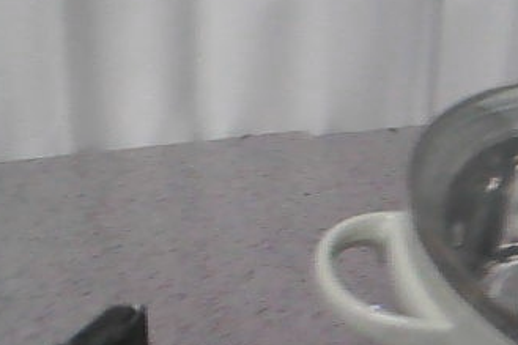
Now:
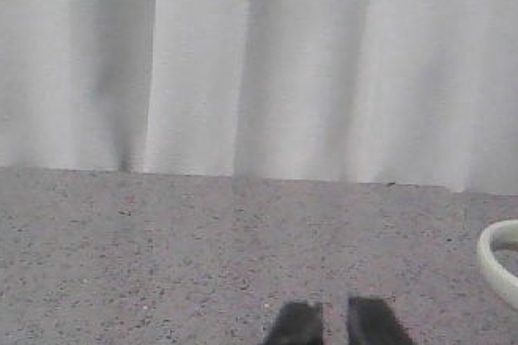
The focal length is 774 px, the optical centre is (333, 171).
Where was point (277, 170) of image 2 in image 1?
[122, 139]
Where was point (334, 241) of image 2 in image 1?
[188, 217]
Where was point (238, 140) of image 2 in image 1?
[69, 115]
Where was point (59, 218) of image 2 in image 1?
out of view
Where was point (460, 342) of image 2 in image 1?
[326, 315]
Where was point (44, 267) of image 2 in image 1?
out of view
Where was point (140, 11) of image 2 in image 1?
out of view
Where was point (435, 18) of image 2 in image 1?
out of view
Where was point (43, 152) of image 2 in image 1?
out of view
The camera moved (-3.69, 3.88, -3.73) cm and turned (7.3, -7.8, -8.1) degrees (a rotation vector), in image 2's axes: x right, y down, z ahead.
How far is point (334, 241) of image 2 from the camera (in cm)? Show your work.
In image 1: (188, 217)
Lens distortion: small
Corrected for the turn = (188, 217) rotated by (-7.3, 7.8, 8.1) degrees = (282, 302)
Shift in y = 302 - 241 = 61 px
Pixels from centre = 302 - 171 = 131 px
Depth = (focal length × move down - pixels from centre × move ahead) / shift = (774 × 3.88 - 131 × (-3.73)) / 61 = (3003.12 - (-488.63)) / 61 = 3491.75 / 61 = 57.2 cm
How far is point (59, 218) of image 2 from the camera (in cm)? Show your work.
In image 1: out of view, so can't triangulate
Depth by eye ≈ 58.5 cm
